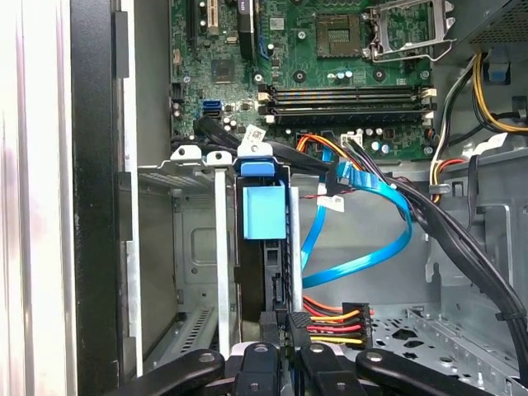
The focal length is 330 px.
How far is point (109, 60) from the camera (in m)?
0.15
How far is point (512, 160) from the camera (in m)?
0.21
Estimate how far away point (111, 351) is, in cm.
14.3
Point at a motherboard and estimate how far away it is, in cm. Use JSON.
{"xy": [283, 66], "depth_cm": 30.6}
